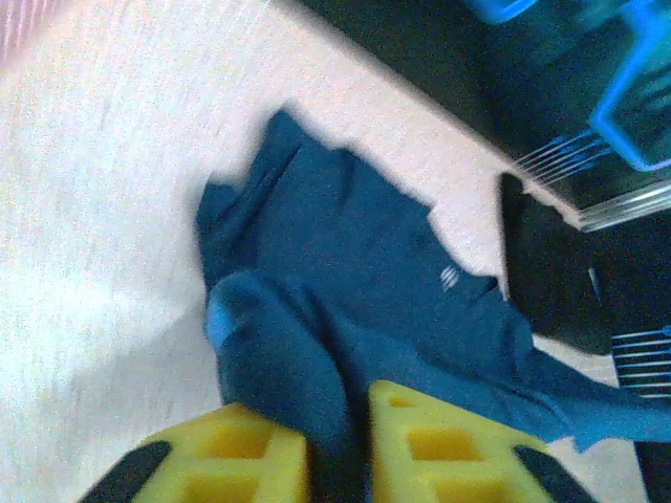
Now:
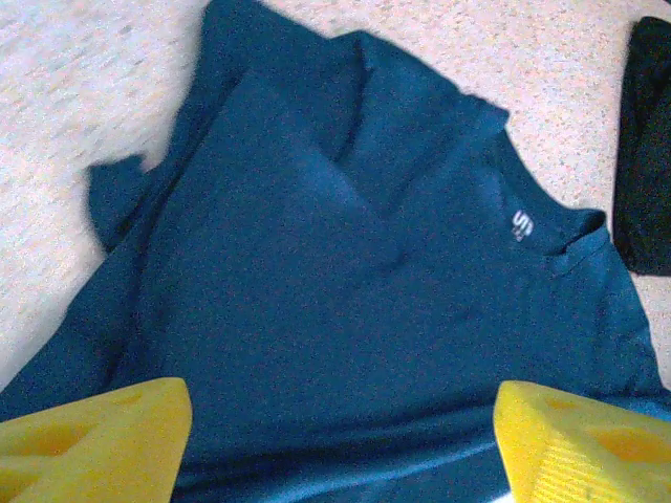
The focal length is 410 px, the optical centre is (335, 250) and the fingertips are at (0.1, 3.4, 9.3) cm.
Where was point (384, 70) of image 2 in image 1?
[358, 171]
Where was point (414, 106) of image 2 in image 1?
[375, 194]
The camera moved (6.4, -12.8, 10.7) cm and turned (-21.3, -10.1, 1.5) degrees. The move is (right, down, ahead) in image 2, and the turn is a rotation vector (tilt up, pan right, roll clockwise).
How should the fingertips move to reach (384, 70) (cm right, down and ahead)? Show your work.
Same point in image 1: (358, 171)
Lens distortion: small
Corrected for the turn = (358, 171) rotated by (21.3, 10.1, -1.5) degrees = (438, -16)
Parallax in y = -16 - 70 = -86 px
Pixels from centre = -16 - 250 = -266 px
Depth = (focal length * move down - pixels from centre * move ahead) / parallax = (410 * (-12.8) - (-266) * 10.7) / (-86) = (-5248 - (-2846.2)) / (-86) = -2401.8 / (-86) = 27.9 cm
Right of the camera: about 3.4 cm
Down from the camera: about -12.4 cm
Offset = (right, down, depth) - fingertips = (3.4, -12.4, 27.9) - (0.1, 3.4, 9.3) = (3.3, -15.8, 18.6) cm
Between the fingers? no
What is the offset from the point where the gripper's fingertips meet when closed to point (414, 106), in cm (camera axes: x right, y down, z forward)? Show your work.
Same point in image 1: (375, 194)
Lens distortion: small
Corrected for the turn = (375, 194) rotated by (21.3, 10.1, -1.5) degrees = (458, 14)
Parallax in y = 14 - 106 = -92 px
Pixels from centre = 14 - 250 = -236 px
Depth = (focal length * move down - pixels from centre * move ahead) / parallax = (410 * (-12.8) - (-236) * 10.7) / (-92) = (-5248 - (-2525.2)) / (-92) = -2722.8 / (-92) = 29.6 cm
Right of the camera = (x - centre x) * depth / focal length = (414 - 335) * 29.6 / 410 = 5.7 cm
Down from the camera = (y - centre y) * depth / focal length = (106 - 250) * 29.6 / 410 = -10.4 cm
Offset = (right, down, depth) - fingertips = (5.7, -10.4, 29.6) - (0.1, 3.4, 9.3) = (5.6, -13.8, 20.3) cm
Between the fingers? no
